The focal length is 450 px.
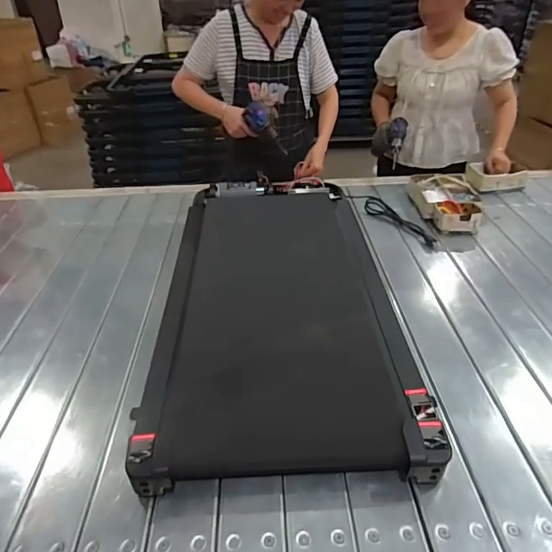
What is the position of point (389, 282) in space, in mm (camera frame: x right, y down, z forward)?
(304, 18, 1223)

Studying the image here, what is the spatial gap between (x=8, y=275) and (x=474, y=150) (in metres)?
1.824

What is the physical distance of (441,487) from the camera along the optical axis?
0.709 meters

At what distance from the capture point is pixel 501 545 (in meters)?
0.634

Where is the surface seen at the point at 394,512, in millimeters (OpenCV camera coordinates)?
(179, 357, 671)

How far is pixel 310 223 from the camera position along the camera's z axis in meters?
1.362

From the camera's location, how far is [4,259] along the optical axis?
1445 millimetres

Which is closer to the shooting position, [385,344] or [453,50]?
[385,344]

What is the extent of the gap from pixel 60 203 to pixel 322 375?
1294 mm

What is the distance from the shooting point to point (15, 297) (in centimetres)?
129.2

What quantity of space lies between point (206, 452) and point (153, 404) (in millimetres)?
127

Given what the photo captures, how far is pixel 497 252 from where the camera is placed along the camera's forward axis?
1.359m

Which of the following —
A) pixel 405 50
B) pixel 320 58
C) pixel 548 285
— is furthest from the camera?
pixel 405 50

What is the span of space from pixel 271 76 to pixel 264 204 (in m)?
0.470

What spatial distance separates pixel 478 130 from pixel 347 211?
2.911 ft

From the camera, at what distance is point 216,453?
2.327ft

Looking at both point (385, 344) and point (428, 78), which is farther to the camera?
point (428, 78)

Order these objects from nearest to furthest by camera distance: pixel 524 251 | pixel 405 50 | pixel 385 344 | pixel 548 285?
pixel 385 344
pixel 548 285
pixel 524 251
pixel 405 50

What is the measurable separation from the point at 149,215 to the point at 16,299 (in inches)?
20.89

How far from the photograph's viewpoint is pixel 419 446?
68.7 centimetres

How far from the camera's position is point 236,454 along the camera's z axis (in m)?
0.716

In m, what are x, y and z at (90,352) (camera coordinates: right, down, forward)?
(-0.421, 0.174, 1.009)
